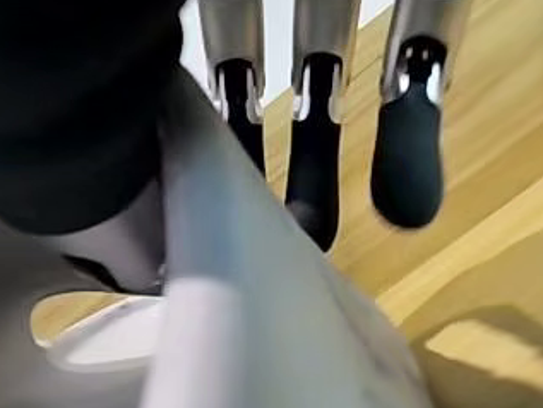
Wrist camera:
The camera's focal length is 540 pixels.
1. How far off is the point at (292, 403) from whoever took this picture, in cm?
around 6.2 cm
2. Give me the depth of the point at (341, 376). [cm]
around 7.6 cm
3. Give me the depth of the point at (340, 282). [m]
around 0.095 m
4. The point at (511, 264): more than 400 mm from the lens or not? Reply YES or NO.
NO
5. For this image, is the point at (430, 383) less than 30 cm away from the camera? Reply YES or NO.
YES
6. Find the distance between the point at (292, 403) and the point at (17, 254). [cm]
around 5.8 cm
